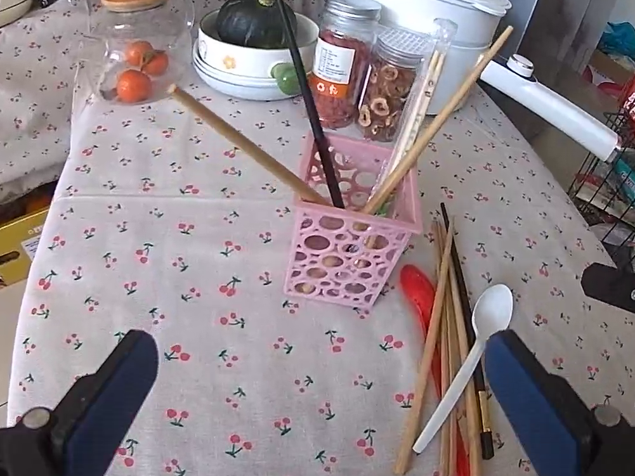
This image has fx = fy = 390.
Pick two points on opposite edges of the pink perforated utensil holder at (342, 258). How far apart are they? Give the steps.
True size ≈ 11.7 cm
Edge pixels: (340, 303), (372, 143)
Size in pixels = √((372 - 340)² + (303 - 143)²) = 163 px
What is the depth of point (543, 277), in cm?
34.0
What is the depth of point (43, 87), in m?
0.444
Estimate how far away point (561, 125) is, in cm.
40.0
